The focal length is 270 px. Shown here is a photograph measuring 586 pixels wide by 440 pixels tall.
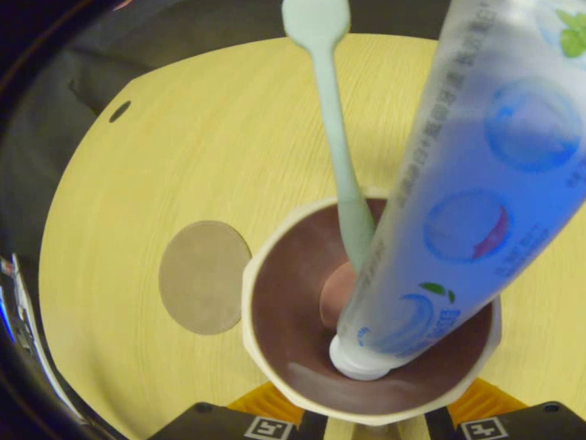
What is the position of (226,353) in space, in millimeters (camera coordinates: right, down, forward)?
(-58, 107, 171)

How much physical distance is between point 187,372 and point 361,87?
325 mm

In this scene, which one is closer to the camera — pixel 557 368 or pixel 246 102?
pixel 557 368

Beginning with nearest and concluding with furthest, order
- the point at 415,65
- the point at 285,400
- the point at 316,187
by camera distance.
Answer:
the point at 285,400
the point at 316,187
the point at 415,65

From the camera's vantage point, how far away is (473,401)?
0.06 meters

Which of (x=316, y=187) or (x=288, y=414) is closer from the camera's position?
(x=288, y=414)

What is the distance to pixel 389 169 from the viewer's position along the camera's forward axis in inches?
7.20

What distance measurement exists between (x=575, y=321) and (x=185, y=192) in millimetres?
355

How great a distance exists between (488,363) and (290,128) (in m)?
0.26

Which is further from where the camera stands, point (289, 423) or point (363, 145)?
point (363, 145)

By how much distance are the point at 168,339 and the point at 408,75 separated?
0.36 m

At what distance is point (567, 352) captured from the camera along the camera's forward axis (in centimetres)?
9.0

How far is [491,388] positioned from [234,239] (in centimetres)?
19.1

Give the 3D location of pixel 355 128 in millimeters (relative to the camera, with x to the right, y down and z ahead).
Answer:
(47, -87, 204)

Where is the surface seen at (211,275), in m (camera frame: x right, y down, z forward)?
(-0.065, 0.046, 0.194)

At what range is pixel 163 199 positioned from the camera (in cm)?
23.8

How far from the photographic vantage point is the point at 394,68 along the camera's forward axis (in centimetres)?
22.4

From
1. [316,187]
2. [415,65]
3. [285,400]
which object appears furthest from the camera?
[415,65]

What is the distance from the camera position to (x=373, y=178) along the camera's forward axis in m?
0.18

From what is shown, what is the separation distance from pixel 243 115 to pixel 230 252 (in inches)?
6.00

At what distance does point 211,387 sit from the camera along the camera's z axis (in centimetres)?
16.5

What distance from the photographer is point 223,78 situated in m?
0.29

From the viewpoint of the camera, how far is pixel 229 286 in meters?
0.19
